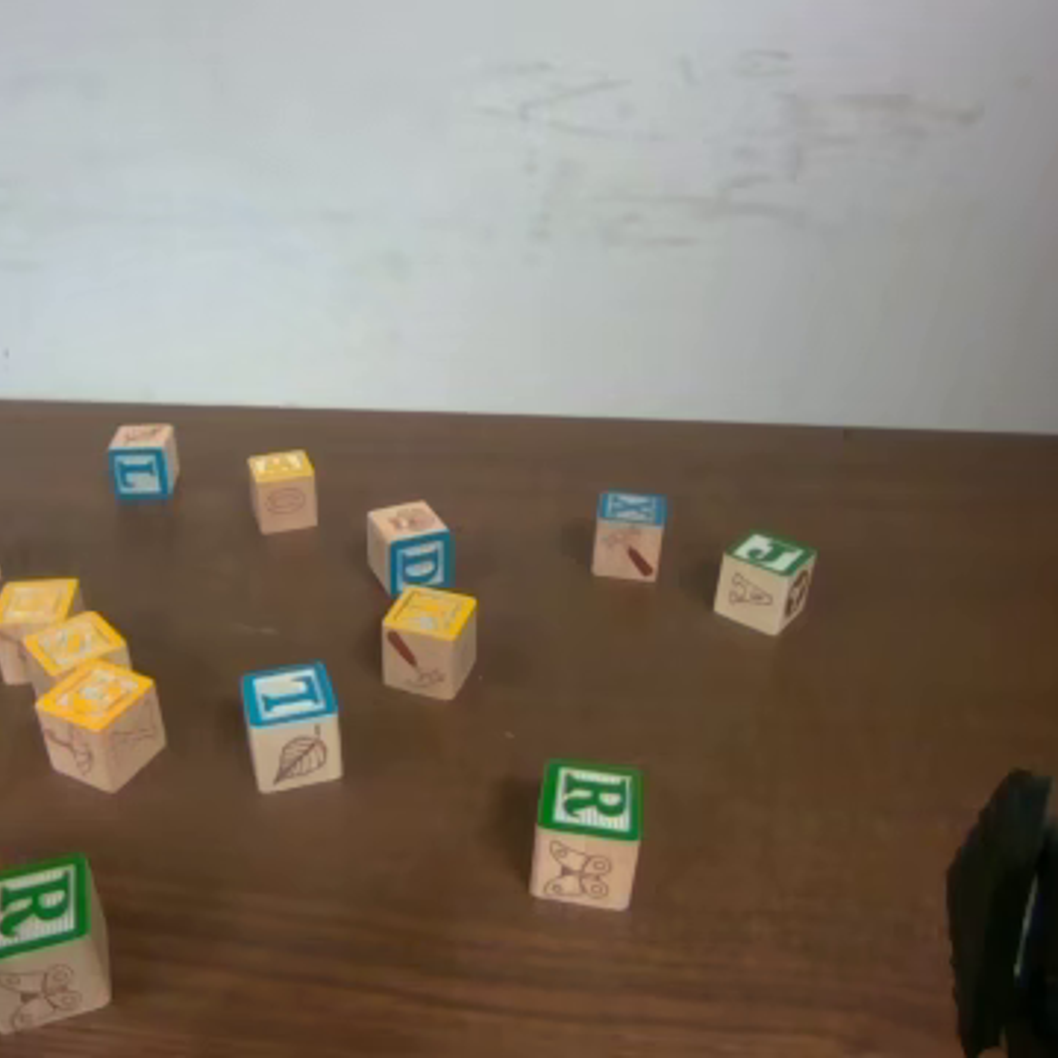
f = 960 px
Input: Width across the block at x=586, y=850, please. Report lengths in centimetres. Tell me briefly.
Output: Side to side, the width of the block at x=586, y=850 is about 3.0cm.
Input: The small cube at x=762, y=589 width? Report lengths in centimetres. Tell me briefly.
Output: The width across the small cube at x=762, y=589 works out to 3.7cm.
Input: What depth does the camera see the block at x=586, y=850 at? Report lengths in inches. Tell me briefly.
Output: Along the camera's viewing axis, the block at x=586, y=850 is 11.1in out.
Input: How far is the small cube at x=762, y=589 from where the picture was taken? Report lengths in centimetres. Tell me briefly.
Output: The z-distance from the camera to the small cube at x=762, y=589 is 41.3cm.
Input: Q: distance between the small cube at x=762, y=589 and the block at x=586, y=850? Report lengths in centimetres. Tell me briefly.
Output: The block at x=586, y=850 lies at a distance from the small cube at x=762, y=589 of about 17.9cm.
